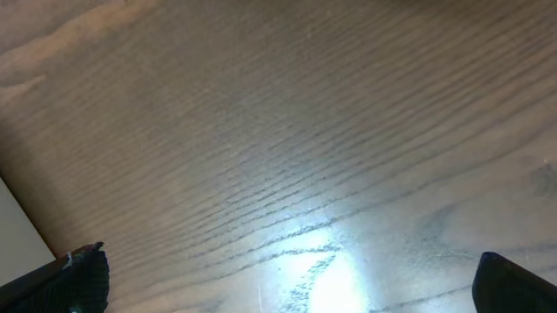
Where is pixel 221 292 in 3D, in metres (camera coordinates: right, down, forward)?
(-0.038, 0.092, 0.260)

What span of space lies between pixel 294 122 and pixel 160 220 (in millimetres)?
111

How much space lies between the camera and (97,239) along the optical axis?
0.26 metres

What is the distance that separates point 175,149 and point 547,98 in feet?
0.71

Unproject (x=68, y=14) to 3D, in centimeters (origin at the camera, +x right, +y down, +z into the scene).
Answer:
(-12.6, -8.5, 22.5)

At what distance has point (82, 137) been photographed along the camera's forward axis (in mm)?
244

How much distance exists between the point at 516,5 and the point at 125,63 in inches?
8.73

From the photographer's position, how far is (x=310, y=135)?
22.4 centimetres

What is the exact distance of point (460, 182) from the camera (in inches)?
8.61

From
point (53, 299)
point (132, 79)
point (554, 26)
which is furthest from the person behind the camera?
point (132, 79)

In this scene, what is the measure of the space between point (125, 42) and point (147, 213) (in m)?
0.11

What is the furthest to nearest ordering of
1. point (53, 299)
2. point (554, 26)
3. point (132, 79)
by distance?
point (132, 79) → point (554, 26) → point (53, 299)

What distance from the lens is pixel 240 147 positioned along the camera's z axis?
23.1cm

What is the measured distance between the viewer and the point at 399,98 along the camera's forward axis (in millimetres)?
211

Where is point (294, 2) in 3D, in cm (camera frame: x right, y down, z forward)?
(0.9, -8.5, 20.6)

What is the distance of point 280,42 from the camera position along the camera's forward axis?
8.37 inches

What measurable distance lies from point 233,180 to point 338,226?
0.07m

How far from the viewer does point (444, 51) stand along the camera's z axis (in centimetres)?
20.1

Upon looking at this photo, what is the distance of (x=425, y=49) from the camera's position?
202 millimetres

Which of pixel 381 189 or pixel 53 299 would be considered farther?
pixel 381 189

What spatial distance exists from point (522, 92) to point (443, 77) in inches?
1.71

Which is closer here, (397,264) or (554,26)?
(554,26)
